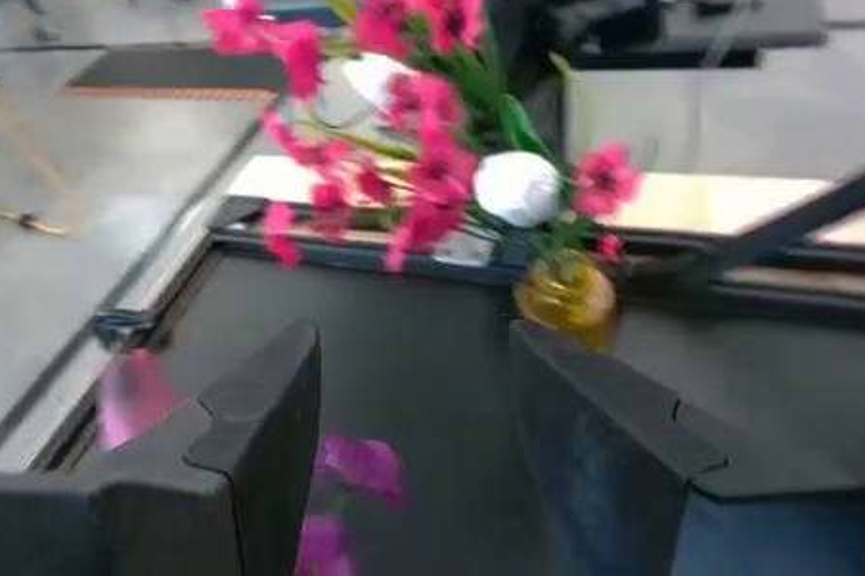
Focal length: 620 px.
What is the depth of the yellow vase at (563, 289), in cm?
47.0
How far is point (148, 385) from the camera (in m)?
0.247
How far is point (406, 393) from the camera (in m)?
0.550
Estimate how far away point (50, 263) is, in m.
2.411
